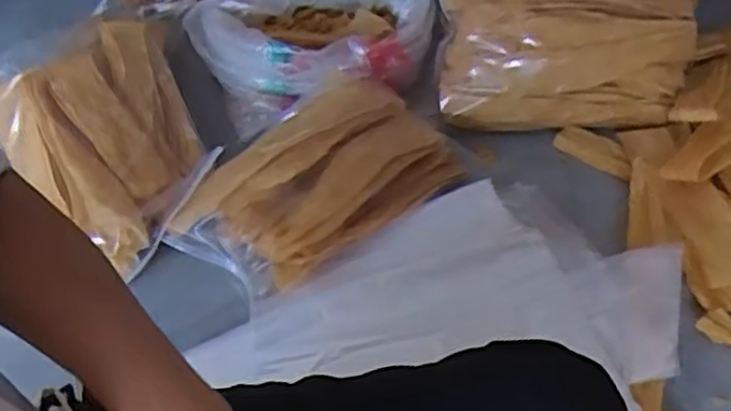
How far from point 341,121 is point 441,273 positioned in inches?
11.13

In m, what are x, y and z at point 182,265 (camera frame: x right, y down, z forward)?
(-0.259, 0.084, 1.021)

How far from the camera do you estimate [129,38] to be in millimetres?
1200

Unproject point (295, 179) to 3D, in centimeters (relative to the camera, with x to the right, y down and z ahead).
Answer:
(-9.7, -3.6, 100.0)

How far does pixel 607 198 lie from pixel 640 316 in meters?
0.212

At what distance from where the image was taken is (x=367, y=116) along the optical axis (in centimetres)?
108.9

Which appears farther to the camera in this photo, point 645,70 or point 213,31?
point 213,31

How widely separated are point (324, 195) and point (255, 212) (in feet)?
0.328

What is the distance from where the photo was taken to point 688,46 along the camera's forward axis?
1.100m

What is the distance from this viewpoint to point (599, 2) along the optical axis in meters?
1.054

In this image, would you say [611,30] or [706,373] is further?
[611,30]

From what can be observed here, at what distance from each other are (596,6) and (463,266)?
434 mm

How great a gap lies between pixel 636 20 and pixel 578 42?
8.9 centimetres

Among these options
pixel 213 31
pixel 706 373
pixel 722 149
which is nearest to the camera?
pixel 706 373

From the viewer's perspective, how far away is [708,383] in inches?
35.46

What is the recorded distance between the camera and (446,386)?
46.7 centimetres

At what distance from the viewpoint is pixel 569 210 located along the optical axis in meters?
1.061

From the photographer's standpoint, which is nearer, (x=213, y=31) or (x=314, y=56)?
(x=314, y=56)

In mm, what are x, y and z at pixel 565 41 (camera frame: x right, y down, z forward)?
(298, -243, 1073)

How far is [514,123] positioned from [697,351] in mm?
436

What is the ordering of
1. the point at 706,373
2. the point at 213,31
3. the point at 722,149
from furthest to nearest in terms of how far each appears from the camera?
the point at 213,31
the point at 722,149
the point at 706,373

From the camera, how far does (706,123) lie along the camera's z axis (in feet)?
3.581

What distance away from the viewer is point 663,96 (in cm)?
111.4
